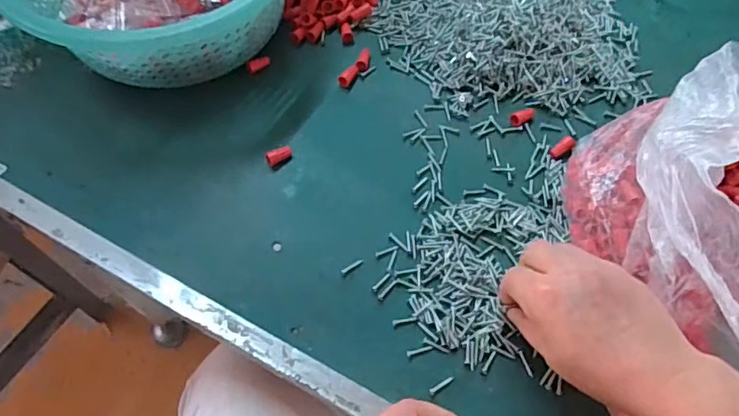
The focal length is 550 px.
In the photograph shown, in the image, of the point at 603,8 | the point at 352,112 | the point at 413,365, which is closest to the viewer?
the point at 413,365

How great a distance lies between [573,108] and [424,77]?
0.14 meters

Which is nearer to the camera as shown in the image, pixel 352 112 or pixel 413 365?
pixel 413 365

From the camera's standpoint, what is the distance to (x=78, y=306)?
1.10 m

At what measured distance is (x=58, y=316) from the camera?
1066mm

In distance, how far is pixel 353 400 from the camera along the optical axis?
1.300 ft

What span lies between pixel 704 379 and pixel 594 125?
0.28 metres

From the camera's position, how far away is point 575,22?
54.9 cm

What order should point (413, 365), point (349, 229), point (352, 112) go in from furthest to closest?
point (352, 112), point (349, 229), point (413, 365)

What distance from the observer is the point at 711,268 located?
13.61 inches

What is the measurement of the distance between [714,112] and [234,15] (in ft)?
1.22

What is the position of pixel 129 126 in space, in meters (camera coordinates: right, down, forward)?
(-0.222, -0.075, 0.507)

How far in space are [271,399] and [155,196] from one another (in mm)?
199

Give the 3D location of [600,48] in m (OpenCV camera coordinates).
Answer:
(0.233, -0.161, 0.554)

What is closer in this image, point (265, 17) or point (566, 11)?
point (265, 17)

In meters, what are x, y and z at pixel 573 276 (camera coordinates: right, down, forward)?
(0.130, 0.044, 0.351)

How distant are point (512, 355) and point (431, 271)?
0.09 m

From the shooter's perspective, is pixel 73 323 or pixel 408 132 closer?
pixel 408 132

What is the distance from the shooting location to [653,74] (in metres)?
0.54

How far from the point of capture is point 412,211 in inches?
18.33

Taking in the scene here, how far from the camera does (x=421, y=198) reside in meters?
0.47

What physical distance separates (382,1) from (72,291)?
2.890ft

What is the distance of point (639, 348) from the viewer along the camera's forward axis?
31.6 cm
